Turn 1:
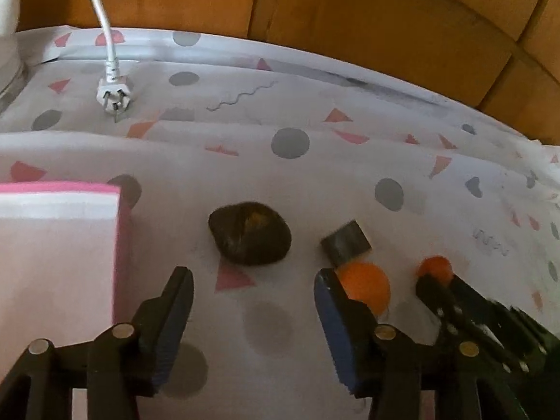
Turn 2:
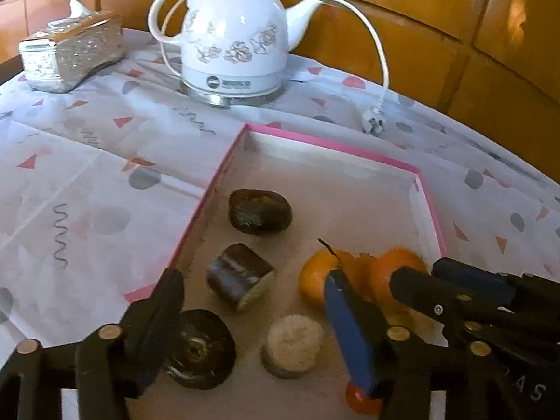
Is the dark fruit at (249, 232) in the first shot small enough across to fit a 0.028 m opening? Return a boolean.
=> False
